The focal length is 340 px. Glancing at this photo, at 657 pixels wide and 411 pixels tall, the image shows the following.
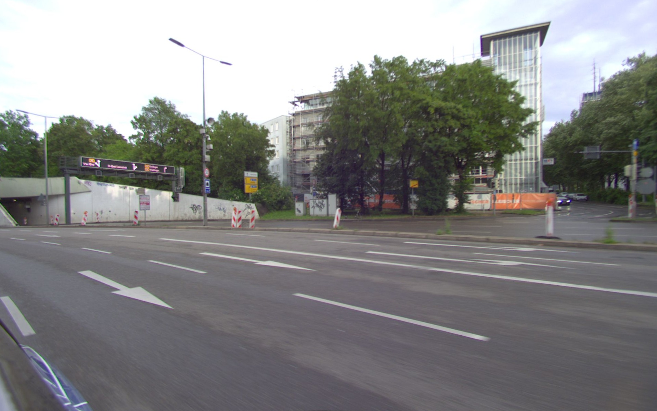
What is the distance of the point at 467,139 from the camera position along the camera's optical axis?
32.7 m

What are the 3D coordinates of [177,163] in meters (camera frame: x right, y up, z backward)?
(-21.09, 5.70, -49.16)

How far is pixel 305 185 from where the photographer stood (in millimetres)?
61370

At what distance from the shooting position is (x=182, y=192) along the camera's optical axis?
159 feet

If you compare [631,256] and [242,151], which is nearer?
[631,256]

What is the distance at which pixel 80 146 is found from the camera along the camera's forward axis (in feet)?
211

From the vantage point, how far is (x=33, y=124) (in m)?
69.1

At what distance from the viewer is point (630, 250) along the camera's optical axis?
29.0 feet

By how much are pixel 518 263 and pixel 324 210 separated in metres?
28.7

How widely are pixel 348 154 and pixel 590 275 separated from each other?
3010cm

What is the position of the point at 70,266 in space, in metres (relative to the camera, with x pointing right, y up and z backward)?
(-6.31, -1.51, -8.52)

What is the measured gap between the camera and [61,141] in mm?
61062

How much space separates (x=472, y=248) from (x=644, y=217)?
16.7 m

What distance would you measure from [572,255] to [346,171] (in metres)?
27.5

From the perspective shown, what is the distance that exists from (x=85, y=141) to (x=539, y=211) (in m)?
72.7

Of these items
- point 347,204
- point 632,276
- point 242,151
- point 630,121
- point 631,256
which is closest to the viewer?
point 632,276

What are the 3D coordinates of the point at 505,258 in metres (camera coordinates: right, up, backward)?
(4.30, -1.23, -8.06)

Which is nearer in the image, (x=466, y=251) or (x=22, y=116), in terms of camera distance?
(x=466, y=251)

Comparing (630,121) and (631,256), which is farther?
(630,121)

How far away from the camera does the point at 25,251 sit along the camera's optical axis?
12160mm

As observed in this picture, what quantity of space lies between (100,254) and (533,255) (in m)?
12.3

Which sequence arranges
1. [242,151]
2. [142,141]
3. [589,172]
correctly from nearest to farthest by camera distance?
[242,151]
[142,141]
[589,172]

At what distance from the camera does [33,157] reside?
68924 millimetres
